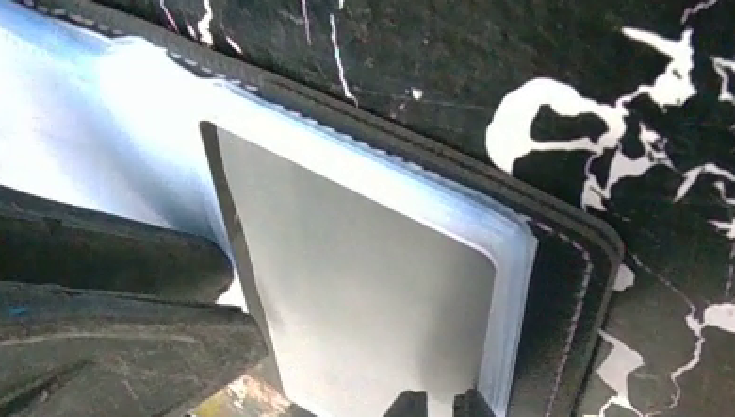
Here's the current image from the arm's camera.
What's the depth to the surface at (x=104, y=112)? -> 15.8cm
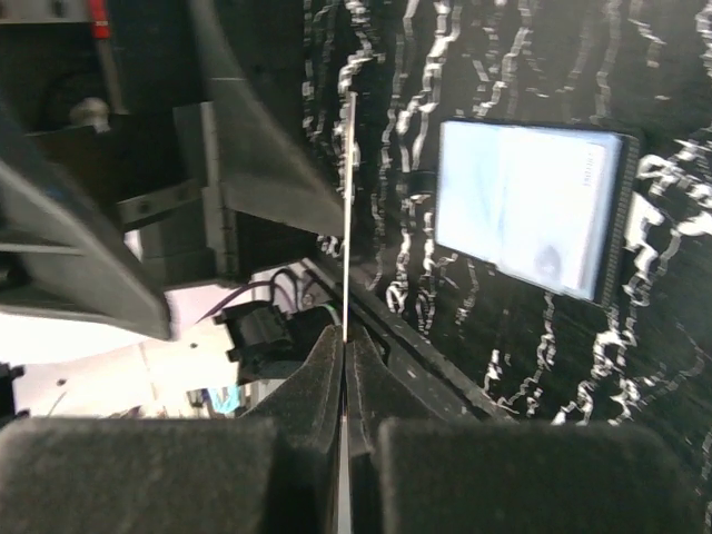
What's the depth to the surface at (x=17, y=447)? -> 3.2cm
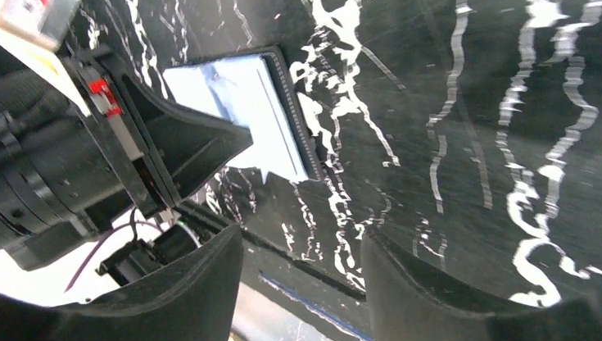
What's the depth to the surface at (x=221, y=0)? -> 23.7cm
